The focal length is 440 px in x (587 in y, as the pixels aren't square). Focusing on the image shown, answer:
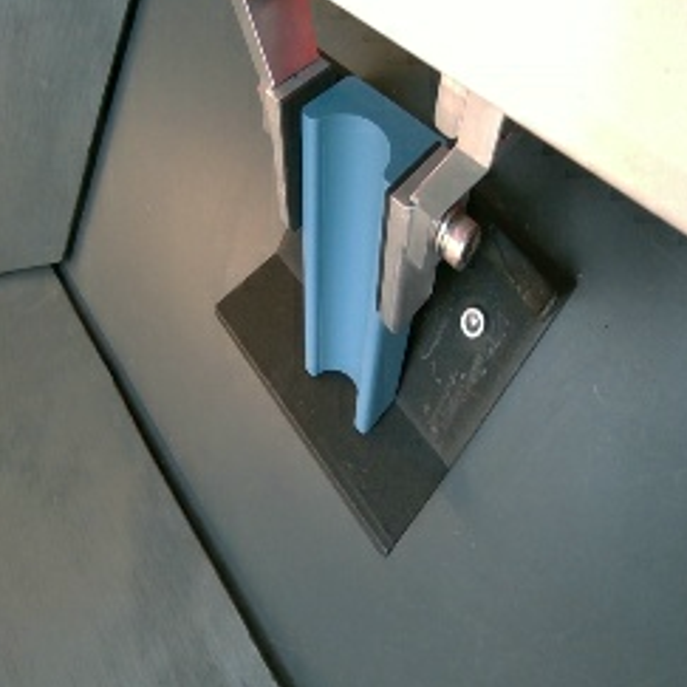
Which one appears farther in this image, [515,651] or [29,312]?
[29,312]

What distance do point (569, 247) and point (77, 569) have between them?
12.11 inches

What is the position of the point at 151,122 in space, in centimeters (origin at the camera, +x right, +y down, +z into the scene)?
(-12.7, -11.0, 28.6)

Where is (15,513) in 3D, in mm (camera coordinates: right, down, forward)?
(-219, 85, 286)

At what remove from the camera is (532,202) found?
0.176 meters

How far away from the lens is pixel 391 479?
0.191 meters

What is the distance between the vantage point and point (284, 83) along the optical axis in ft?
0.429

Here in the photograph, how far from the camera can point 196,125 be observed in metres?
0.265

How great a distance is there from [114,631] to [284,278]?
7.62 inches

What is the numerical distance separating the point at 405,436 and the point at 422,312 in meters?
0.043

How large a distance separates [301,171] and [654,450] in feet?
0.483

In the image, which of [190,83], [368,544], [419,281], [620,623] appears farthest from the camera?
[190,83]

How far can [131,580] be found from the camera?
27.3 cm

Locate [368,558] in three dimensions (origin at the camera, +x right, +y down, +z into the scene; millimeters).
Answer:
(13, 83, 229)

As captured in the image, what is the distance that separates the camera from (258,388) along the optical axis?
25.7cm

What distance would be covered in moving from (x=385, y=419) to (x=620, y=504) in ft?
0.308

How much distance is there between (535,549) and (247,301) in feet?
0.510

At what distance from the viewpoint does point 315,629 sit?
0.825 feet

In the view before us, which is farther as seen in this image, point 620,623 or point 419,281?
point 620,623

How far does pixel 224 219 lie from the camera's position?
0.260 m

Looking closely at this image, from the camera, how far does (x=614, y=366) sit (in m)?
0.166

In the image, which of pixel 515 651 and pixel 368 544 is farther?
pixel 368 544

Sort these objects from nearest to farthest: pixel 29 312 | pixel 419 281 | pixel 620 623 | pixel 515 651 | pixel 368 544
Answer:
pixel 419 281
pixel 620 623
pixel 515 651
pixel 368 544
pixel 29 312
